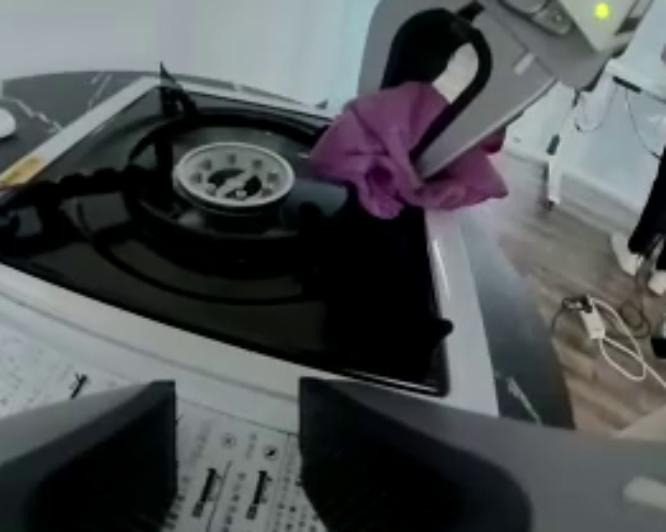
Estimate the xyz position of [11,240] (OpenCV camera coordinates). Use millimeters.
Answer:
(-139, -6, 130)

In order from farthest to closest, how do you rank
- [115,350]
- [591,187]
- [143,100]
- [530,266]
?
[591,187] → [530,266] → [143,100] → [115,350]

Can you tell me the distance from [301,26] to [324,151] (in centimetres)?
156.6

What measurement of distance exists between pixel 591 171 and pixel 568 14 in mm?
2549

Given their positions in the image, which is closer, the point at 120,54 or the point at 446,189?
the point at 446,189

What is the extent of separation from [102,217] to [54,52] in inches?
32.04

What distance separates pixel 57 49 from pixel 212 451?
931 millimetres

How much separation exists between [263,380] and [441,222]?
139mm

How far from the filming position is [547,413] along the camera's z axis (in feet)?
0.811

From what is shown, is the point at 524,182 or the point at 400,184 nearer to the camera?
the point at 400,184

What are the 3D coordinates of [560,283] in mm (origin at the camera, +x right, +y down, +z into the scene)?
(993, 101, 1654)

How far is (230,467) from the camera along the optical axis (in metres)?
0.102

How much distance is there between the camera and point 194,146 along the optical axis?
0.220 meters

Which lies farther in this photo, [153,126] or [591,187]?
[591,187]

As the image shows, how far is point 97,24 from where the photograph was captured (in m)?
0.671

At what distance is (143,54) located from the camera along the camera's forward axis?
839mm

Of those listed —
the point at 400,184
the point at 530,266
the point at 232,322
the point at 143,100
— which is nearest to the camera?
the point at 232,322

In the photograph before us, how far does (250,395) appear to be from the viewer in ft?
0.394

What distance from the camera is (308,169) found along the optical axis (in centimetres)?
22.7

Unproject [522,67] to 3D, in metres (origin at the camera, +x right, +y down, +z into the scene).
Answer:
(0.095, -0.090, 0.167)

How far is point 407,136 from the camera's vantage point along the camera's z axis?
20.1 centimetres

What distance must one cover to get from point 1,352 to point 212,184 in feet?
0.450

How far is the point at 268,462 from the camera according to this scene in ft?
0.351
